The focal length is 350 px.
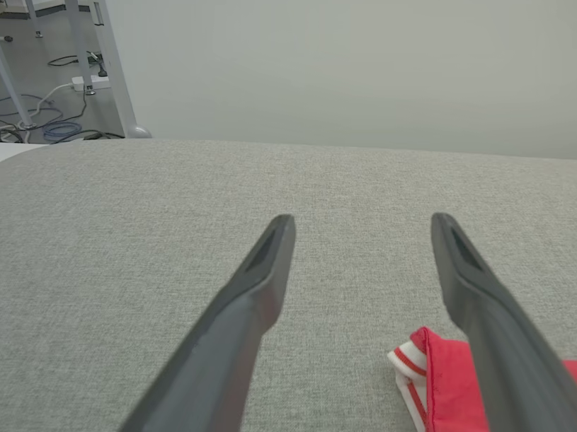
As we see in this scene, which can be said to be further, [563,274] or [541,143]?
[541,143]

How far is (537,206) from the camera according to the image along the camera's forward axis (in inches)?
11.92

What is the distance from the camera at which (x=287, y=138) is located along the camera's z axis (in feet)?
2.20

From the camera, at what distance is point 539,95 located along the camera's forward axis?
0.54 m

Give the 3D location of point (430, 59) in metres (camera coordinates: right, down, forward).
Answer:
(0.235, -0.263, 0.534)

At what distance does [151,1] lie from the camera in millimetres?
559

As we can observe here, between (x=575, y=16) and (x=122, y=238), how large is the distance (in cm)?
67.9

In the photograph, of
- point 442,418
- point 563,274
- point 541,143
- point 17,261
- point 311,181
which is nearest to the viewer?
point 442,418

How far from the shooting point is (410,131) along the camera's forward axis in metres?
0.62

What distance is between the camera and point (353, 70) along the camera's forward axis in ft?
1.87

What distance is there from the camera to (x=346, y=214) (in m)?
0.30

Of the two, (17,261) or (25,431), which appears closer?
(25,431)

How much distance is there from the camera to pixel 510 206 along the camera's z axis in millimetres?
305

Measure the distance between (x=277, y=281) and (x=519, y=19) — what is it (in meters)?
0.62

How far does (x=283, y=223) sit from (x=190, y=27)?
587mm

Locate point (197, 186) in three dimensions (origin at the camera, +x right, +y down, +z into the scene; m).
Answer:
(-0.082, -0.028, 0.338)

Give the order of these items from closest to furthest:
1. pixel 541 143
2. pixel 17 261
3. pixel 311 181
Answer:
1. pixel 17 261
2. pixel 311 181
3. pixel 541 143

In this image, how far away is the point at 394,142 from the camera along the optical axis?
2.089ft

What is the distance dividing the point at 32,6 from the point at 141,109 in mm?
1885

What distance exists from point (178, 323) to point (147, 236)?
8.9 centimetres

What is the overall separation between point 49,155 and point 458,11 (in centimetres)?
58.0

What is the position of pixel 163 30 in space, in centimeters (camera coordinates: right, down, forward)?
(-20.0, -30.3, 58.5)

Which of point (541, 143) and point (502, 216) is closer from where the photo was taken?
point (502, 216)
